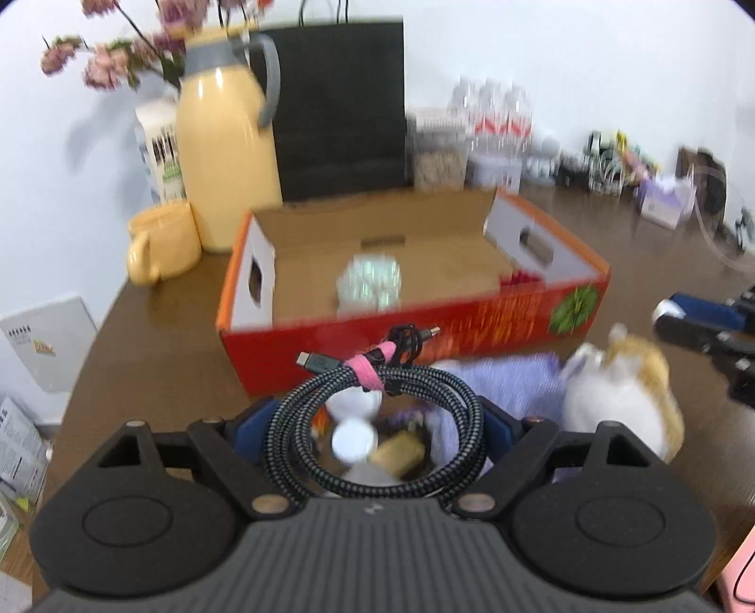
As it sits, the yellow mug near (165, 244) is seventy-three millimetres tall.
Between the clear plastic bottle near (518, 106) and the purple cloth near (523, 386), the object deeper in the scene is the clear plastic bottle.
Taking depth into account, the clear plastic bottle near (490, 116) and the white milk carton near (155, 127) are six hundred twenty-four millimetres apart.
